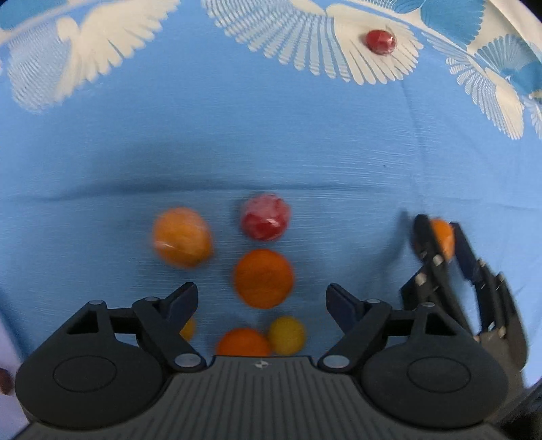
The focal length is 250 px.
what depth is the surface at (337, 213) at
Use m. Number only.

0.183

distance from camera to the surface at (316, 271)? Use m. Number only.

0.176

Going by depth from the camera, is the surface at (272, 121) the nearer one relative to the surface at (162, 220)?

No

